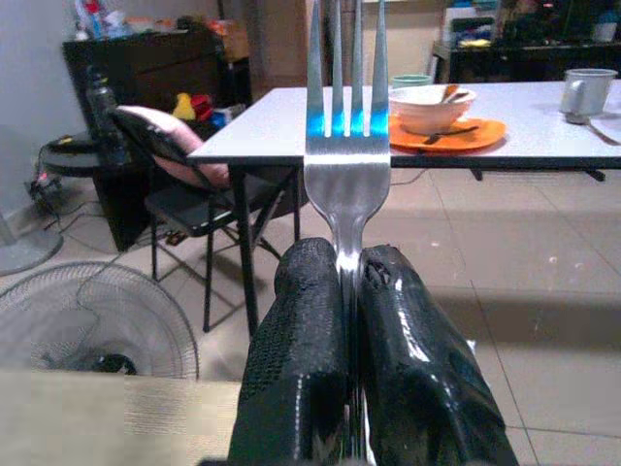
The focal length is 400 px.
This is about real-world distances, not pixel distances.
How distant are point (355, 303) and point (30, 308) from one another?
0.74 meters

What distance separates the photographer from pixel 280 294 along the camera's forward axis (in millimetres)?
76

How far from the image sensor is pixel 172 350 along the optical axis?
791 mm

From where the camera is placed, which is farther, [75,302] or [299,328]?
[75,302]

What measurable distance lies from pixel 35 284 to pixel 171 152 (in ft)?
1.44

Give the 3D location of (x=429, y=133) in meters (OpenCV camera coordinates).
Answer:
(0.198, -0.172, 0.677)

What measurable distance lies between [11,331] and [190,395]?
0.55 meters

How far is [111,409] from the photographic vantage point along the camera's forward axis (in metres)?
0.24

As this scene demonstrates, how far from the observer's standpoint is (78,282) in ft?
2.27

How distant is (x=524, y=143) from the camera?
2.158ft

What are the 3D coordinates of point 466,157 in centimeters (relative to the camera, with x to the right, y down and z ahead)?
(23.5, -11.7, 60.7)

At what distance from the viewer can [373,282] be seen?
7.4 cm

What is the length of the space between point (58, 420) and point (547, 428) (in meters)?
1.03

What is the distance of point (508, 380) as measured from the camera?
1.02 meters

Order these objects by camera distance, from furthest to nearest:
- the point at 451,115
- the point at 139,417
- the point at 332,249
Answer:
the point at 451,115 → the point at 139,417 → the point at 332,249

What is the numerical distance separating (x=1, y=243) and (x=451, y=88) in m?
1.65

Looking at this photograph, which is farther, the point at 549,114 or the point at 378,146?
the point at 549,114

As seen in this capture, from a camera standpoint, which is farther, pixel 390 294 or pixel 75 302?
pixel 75 302

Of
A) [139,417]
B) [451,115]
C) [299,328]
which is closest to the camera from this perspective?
[299,328]

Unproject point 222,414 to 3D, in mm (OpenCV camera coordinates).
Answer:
(-53, 105, 229)

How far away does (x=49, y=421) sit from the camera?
0.759ft

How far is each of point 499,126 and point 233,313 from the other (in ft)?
2.95

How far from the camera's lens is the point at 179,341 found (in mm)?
810
